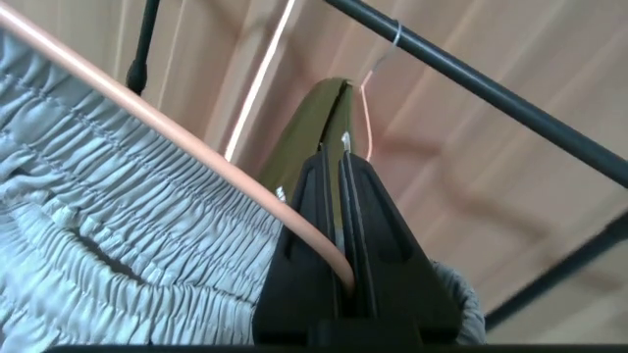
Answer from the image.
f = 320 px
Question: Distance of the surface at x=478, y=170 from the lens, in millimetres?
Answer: 571 mm

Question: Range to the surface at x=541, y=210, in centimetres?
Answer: 58.3 cm

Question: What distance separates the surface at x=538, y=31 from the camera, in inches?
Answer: 18.0 in

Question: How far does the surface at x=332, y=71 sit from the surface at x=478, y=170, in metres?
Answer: 0.319 m

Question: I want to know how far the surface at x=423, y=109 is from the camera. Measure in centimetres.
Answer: 55.0 cm

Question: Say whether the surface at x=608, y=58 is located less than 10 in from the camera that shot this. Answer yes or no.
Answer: No

